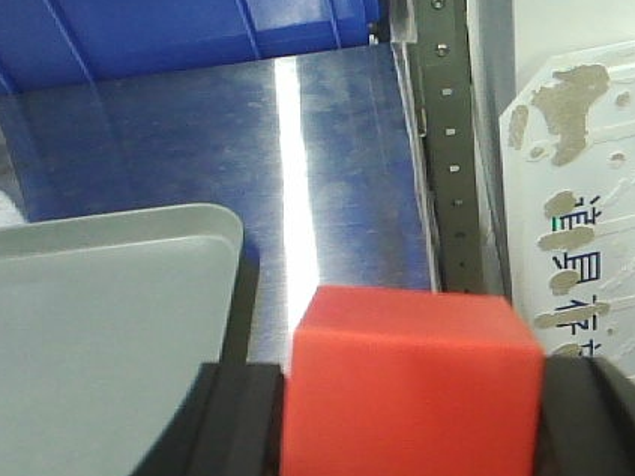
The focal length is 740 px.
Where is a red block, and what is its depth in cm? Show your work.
Location: (413, 391)
Endpoints: (283, 425), (533, 446)
Size in the image = √((533 - 283)² + (446 - 425)²) = 251 px
Actual size ≈ 3.2 cm
Depth = focal length · actual size / size in the image = 740 · 3.2 / 251 = 9.4 cm
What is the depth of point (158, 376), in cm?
34.9
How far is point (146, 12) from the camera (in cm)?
57.3
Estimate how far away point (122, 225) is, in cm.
41.4
